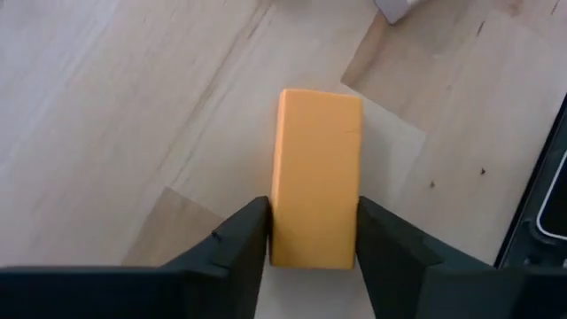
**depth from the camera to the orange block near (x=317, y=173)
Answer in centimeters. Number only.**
9.2

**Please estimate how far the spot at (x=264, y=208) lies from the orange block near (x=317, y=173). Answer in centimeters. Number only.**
2.1

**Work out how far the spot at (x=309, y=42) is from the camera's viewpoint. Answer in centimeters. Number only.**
9.9

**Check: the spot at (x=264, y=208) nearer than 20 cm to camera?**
yes

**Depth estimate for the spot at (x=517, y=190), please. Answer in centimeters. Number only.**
10.2

